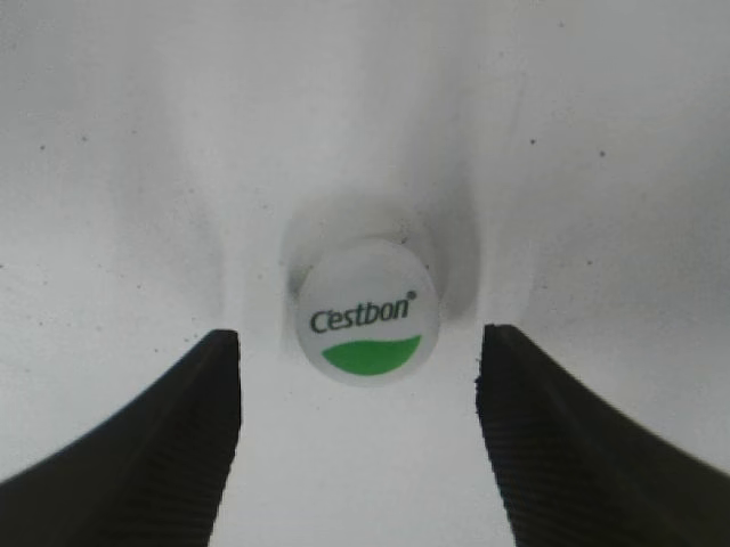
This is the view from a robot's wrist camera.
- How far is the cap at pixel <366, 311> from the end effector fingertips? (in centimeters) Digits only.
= 1.5
